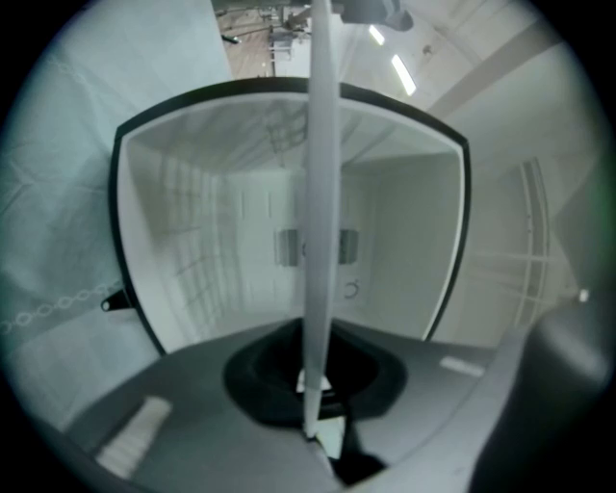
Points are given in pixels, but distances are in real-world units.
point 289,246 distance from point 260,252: 2.6 inches.
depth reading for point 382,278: 11.6 inches.
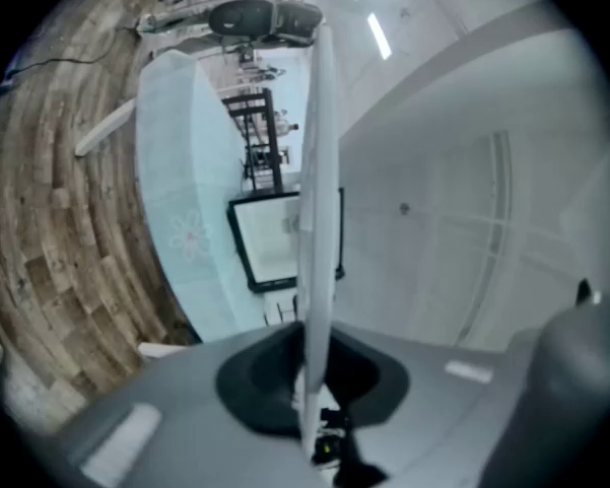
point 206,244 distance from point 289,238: 19.4 inches.
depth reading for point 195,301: 17.2 inches.
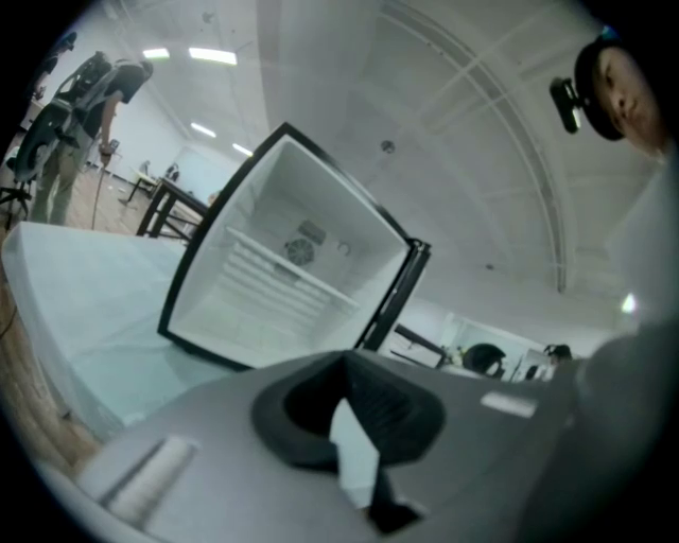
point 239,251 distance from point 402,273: 17.1 inches.
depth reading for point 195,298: 10.2 inches.
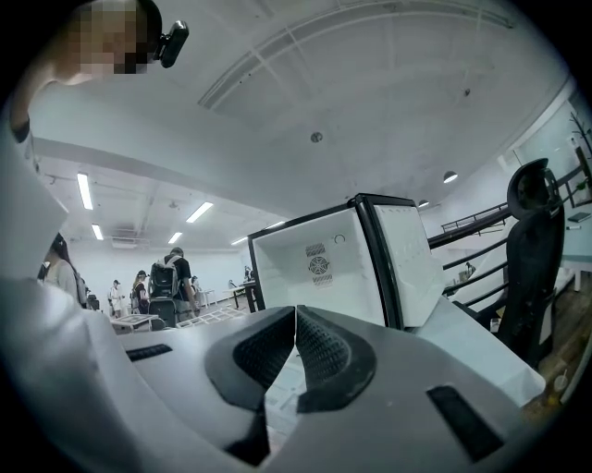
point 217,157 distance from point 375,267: 77.7 inches.
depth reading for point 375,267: 14.7 inches.
